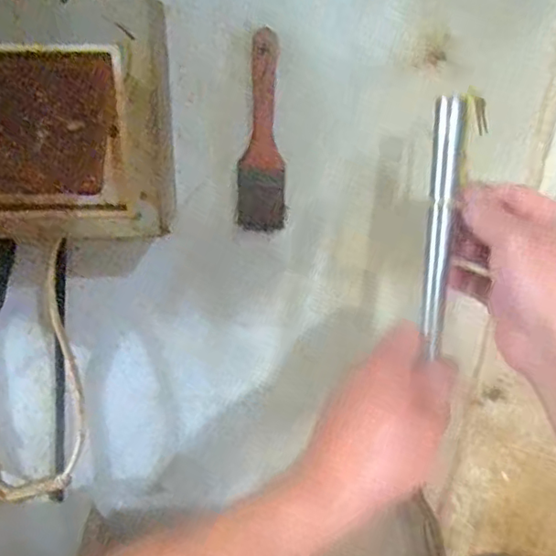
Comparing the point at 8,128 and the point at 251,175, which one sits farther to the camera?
the point at 251,175

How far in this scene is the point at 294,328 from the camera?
60.5 cm

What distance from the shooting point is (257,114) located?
1.708 feet

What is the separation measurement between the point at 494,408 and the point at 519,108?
0.323 metres

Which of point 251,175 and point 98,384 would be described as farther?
point 98,384

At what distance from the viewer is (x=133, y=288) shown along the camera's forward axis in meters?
0.574

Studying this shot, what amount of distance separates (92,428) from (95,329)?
4.74 inches

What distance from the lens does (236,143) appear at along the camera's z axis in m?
0.532

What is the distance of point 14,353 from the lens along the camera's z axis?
582mm

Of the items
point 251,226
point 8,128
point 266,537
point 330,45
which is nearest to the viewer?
point 266,537

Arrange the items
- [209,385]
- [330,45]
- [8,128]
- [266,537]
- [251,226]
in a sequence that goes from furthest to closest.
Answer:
[209,385], [251,226], [330,45], [8,128], [266,537]

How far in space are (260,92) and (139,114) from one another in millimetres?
123

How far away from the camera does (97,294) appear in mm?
576

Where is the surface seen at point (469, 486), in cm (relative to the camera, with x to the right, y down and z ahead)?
(22.8, 24.7, 68.4)

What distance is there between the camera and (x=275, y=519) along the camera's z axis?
1.008 ft

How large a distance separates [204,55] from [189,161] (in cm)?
9.4

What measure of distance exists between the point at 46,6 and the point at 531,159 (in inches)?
17.40

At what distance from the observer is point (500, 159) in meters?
0.557

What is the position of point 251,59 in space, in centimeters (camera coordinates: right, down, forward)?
(-2.3, -19.2, 50.8)

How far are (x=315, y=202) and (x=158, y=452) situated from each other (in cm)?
32.2

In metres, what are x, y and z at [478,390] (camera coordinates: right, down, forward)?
(0.225, 0.126, 0.646)

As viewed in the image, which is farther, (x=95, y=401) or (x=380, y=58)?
(x=95, y=401)

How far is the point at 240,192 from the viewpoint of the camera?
54.5cm
